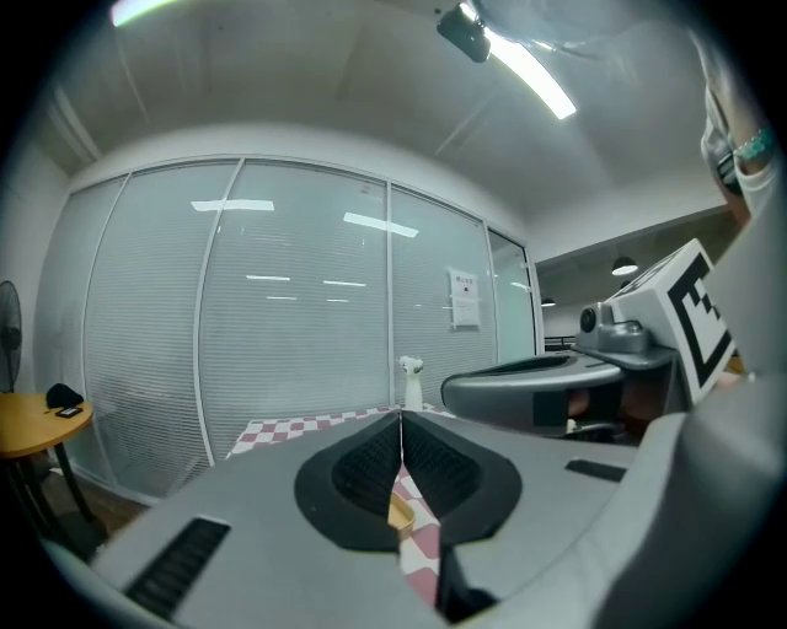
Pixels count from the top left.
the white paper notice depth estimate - 56.8in
